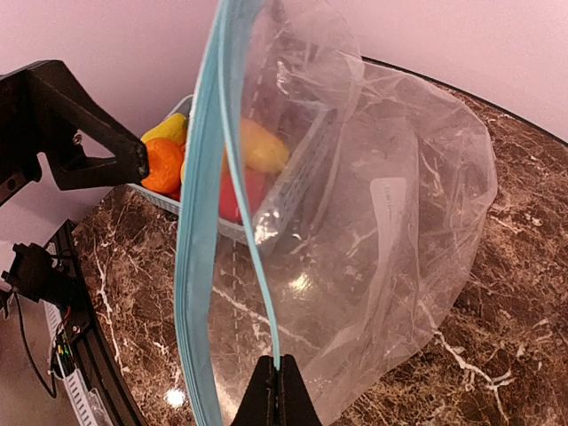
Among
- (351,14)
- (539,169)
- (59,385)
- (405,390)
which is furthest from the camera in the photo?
(351,14)

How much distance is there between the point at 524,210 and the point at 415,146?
0.18 meters

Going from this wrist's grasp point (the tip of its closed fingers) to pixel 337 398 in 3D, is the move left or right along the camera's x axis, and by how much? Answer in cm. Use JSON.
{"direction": "right", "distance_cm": 6.3}

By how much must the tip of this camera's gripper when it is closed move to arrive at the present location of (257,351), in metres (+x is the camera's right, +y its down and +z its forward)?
(-0.021, 0.107, 0.233)

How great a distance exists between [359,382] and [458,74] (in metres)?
0.51

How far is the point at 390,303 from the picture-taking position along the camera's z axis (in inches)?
12.07

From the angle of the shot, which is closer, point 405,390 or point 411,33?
point 405,390

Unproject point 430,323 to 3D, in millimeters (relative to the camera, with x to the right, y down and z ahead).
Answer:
(165, 117, 281)

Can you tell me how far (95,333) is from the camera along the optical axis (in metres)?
0.41

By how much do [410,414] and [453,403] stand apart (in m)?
0.05

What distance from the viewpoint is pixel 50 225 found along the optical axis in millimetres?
585

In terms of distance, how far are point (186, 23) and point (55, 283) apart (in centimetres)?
58.1

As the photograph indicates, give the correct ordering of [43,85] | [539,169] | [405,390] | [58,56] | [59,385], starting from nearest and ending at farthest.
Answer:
[43,85] → [405,390] → [539,169] → [59,385] → [58,56]

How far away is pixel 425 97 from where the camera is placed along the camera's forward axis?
17.23 inches

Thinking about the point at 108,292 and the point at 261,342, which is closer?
the point at 261,342

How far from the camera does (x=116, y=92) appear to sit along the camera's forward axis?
542mm

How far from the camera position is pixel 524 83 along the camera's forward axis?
340 mm

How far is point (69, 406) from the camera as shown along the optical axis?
13.56 inches

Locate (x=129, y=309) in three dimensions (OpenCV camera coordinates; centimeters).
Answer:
(-22.5, 14.6, 41.4)

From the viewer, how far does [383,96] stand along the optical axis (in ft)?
1.45

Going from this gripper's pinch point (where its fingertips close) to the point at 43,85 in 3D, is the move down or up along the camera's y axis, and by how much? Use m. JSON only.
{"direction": "up", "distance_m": 0.107}

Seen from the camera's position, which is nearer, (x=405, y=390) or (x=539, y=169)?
(x=405, y=390)

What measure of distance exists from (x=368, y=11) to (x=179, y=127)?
0.42 meters

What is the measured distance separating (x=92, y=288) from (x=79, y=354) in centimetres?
12.1

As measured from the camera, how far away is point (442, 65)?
45.1cm

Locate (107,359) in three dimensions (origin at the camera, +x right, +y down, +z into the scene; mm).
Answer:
(-254, 221, 376)

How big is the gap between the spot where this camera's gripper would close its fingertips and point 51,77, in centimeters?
14.8
